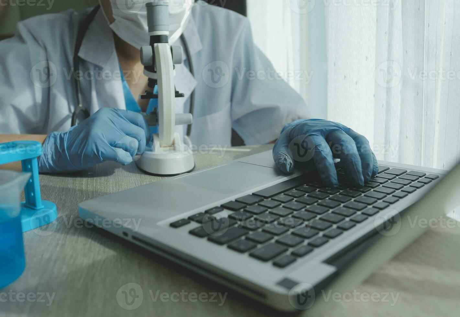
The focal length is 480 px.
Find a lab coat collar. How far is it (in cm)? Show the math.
Pixel: (106, 40)
Opposite edges: (82, 43), (198, 36)
Size in the image = √((198 - 82)² + (43 - 36)²) = 116 px
Physical size ≈ 20.2 cm
Depth = focal length · physical size / size in the image = 480 · 20.2 / 116 = 83.6 cm
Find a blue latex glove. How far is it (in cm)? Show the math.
Pixel: (96, 142)
Opposite edges: (39, 160), (147, 126)
Size in the image = √((147 - 39)² + (160 - 126)²) = 113 px
Physical size ≈ 14.3 cm
Depth = focal length · physical size / size in the image = 480 · 14.3 / 113 = 60.7 cm
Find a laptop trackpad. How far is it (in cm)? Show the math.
Pixel: (231, 177)
Opposite edges: (175, 180), (285, 174)
Size in the image = √((285 - 175)² + (180 - 174)²) = 110 px
Physical size ≈ 11.6 cm
Depth = focal length · physical size / size in the image = 480 · 11.6 / 110 = 50.6 cm
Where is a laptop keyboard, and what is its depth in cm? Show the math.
Pixel: (300, 213)
Opposite edges: (171, 226), (438, 177)
Size in the image = √((438 - 171)² + (226 - 177)²) = 271 px
Physical size ≈ 22.5 cm
Depth = focal length · physical size / size in the image = 480 · 22.5 / 271 = 39.9 cm
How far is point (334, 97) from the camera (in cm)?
93.3
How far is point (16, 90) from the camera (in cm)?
78.6
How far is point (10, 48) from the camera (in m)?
0.803
